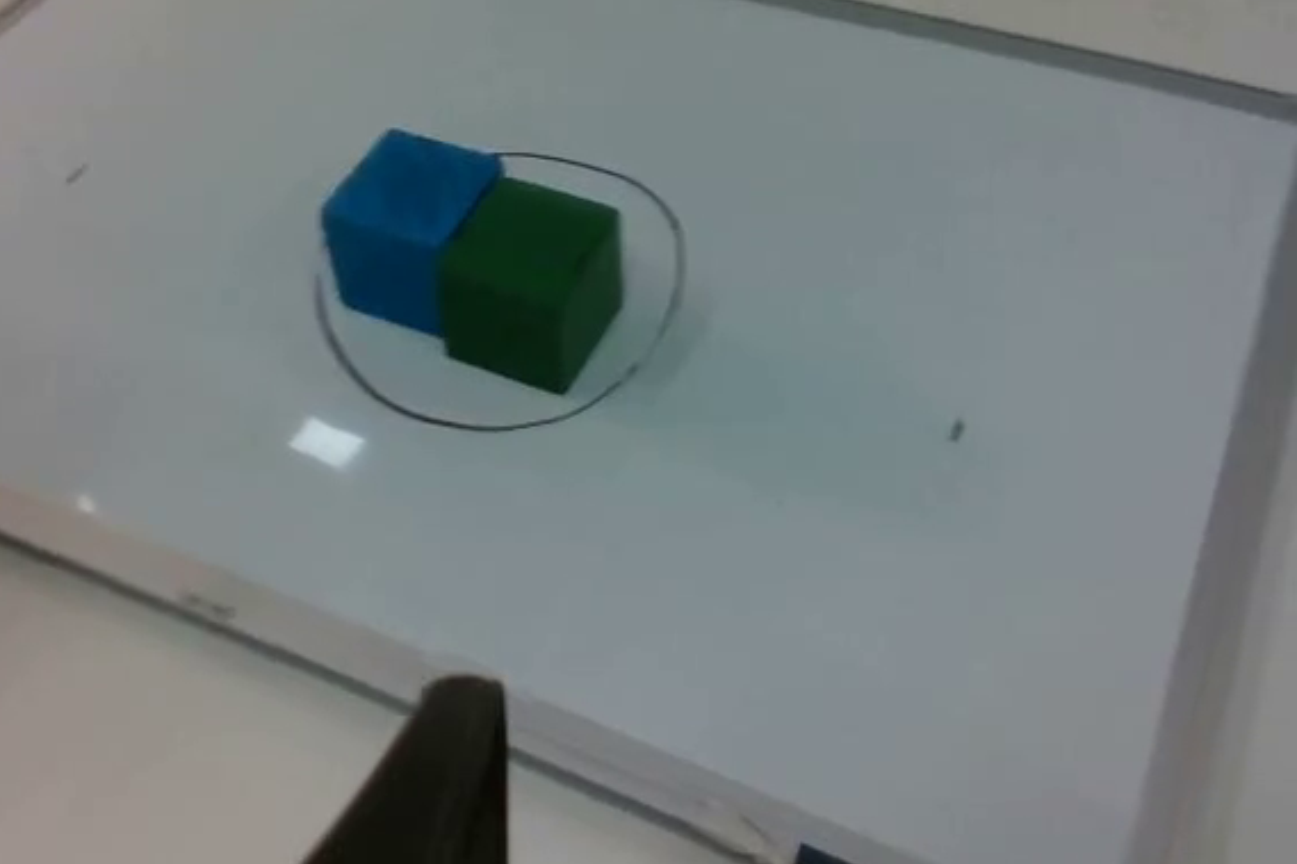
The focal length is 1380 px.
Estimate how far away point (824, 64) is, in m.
0.614
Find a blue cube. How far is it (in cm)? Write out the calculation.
Pixel: (400, 224)
Opposite edges: (366, 312), (431, 140)
Span in the image = sqrt((431 - 366)^2 + (312 - 140)^2) = 184 px
Physical span ≈ 6.8 cm
Distance from the camera = focal length * physical span / span in the image = 1380 * 6.8 / 184 = 51.0 cm
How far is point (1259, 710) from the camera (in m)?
0.409
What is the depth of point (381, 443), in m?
0.488
